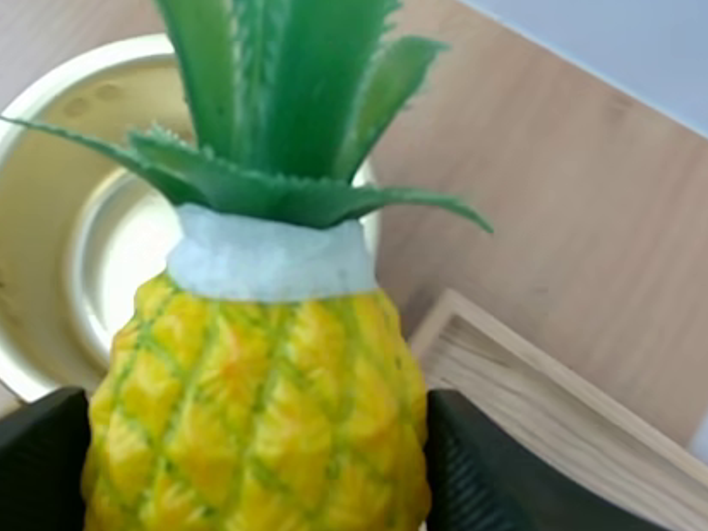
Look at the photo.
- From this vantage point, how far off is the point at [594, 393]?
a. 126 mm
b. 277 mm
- b
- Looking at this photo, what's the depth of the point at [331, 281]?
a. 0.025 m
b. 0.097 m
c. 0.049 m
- b
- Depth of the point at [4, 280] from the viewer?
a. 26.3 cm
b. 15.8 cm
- a
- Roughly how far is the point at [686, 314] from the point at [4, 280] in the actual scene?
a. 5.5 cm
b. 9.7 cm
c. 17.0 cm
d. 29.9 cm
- d
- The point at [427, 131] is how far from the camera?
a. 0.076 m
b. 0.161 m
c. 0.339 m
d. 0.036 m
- c
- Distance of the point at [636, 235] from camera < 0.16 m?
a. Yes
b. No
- b
